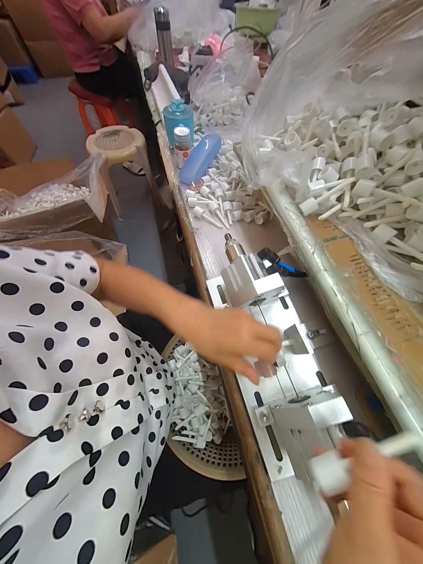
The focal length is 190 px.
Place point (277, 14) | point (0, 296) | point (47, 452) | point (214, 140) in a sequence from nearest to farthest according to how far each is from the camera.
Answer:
1. point (47, 452)
2. point (0, 296)
3. point (214, 140)
4. point (277, 14)

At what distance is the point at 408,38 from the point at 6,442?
48.0cm

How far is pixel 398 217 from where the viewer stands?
0.844ft

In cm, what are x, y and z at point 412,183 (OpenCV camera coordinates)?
(25.7, -12.6, 23.9)

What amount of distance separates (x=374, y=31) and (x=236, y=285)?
1.087 feet

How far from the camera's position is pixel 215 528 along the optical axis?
2.279 feet

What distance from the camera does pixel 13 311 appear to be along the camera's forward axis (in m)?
0.163

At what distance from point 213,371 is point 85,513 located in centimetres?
34.7

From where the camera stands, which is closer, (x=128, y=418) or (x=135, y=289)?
(x=128, y=418)

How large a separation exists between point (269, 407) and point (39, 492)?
22.2 centimetres

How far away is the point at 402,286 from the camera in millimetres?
234

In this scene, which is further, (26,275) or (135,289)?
(135,289)

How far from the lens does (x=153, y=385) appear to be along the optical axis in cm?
29.4

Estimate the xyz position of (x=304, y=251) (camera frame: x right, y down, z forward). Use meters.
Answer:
(0.128, -0.042, 0.257)

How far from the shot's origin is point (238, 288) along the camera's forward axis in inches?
10.70

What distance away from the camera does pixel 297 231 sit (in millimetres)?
268

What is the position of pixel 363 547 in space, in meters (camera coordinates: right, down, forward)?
(0.084, 0.146, 0.103)

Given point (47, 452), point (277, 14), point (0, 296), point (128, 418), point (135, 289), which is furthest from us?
point (277, 14)

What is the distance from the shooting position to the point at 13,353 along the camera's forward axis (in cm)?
12.9

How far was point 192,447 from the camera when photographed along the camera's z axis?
1.331 ft

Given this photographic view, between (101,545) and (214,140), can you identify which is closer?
(101,545)

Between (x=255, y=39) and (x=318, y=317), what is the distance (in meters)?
1.572

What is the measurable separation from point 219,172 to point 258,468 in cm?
58.9
